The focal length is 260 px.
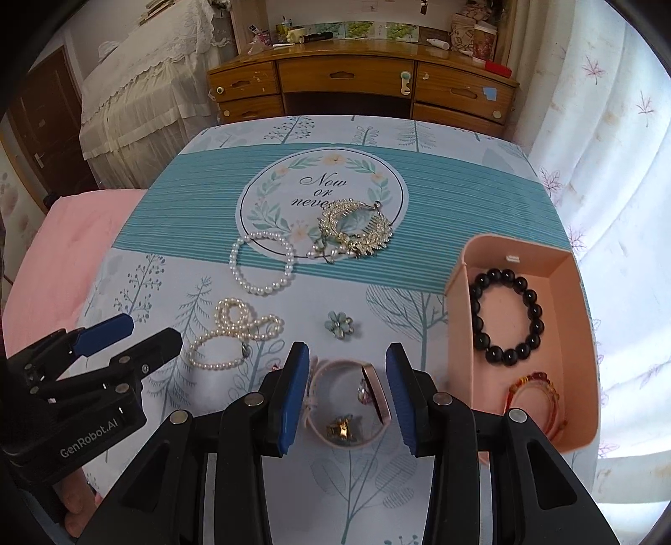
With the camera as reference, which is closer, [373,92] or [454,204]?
[454,204]

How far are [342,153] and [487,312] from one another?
27.8 centimetres

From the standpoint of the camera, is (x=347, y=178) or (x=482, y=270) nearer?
(x=482, y=270)

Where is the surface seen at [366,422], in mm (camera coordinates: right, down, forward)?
(14, 98, 170)

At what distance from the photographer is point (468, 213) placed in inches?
10.43

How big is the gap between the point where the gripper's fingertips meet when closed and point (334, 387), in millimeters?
67

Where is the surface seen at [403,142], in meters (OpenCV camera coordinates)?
(0.086, -0.222, 0.341)

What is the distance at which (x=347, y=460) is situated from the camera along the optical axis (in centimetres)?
15.6

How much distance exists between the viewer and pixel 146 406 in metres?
0.171

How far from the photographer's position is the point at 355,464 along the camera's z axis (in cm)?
15.4

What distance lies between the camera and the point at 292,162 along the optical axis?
0.322 metres

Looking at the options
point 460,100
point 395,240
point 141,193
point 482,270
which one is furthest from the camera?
point 460,100

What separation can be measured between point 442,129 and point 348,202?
27.4 centimetres

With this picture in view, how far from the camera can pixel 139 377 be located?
9.8 cm

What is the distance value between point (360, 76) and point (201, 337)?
2.971 ft

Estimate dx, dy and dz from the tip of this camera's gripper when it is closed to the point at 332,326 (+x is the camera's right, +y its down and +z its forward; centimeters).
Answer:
(-1.2, -0.7, 6.9)

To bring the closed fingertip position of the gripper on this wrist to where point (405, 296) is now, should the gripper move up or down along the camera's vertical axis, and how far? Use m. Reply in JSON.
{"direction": "up", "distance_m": 0.030}

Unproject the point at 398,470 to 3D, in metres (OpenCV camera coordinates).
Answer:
(0.037, 0.132, 0.150)

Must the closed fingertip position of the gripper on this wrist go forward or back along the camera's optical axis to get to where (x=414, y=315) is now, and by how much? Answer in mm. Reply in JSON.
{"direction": "forward", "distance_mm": 80}

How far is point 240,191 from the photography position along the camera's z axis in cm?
29.9

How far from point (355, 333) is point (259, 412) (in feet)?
0.448

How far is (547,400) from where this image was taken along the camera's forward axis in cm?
15.7

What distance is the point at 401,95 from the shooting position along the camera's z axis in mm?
681

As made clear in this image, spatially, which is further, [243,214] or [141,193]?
[141,193]

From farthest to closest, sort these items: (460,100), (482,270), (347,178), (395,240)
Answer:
(460,100), (347,178), (395,240), (482,270)

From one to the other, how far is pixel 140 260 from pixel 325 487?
1.096 feet

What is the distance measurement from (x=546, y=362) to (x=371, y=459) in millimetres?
176
